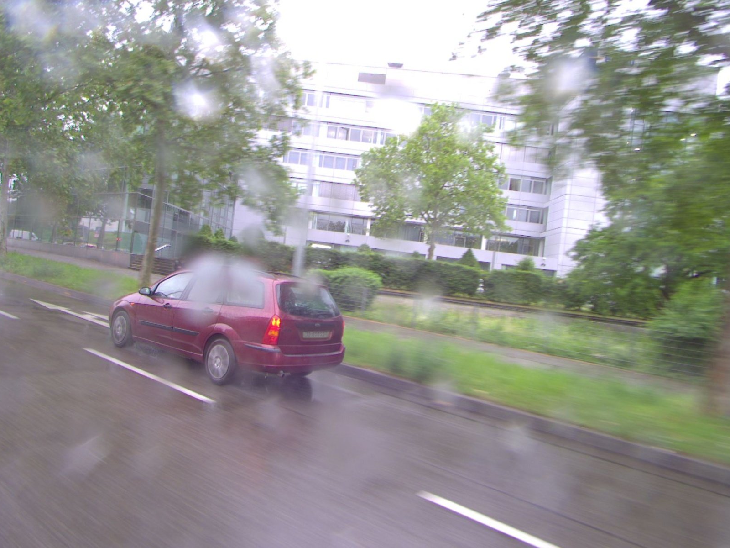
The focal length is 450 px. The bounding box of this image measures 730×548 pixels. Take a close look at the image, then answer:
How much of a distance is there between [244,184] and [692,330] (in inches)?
573

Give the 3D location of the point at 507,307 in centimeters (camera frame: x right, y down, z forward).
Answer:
(809, 181, 2568)

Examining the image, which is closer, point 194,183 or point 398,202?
point 194,183

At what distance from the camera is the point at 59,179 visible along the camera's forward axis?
22.8 metres

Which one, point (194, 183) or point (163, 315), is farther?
point (194, 183)

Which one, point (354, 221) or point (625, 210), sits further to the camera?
point (354, 221)

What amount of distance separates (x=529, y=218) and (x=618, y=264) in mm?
41169

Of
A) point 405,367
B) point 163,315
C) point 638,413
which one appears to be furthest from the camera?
point 405,367

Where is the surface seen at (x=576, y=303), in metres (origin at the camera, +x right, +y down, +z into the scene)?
(12.44, 1.70, 26.65)

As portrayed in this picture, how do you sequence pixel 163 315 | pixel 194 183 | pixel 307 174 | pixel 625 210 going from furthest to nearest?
pixel 625 210 > pixel 194 183 > pixel 307 174 > pixel 163 315

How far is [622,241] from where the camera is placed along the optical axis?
743 inches

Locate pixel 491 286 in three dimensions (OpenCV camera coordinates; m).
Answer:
(7.53, 0.73, 26.89)

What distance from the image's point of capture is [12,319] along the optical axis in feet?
27.8

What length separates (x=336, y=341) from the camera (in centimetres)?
592

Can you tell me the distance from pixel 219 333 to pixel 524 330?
14.7m

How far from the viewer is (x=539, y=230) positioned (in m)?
57.7

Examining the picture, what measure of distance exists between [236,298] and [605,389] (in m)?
6.33

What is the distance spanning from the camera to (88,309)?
1134cm

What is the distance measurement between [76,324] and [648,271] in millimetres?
20485

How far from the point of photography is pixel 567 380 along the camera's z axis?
26.3 feet

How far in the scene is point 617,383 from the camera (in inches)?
305

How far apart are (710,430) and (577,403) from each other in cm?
159

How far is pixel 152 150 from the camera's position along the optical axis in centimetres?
1796
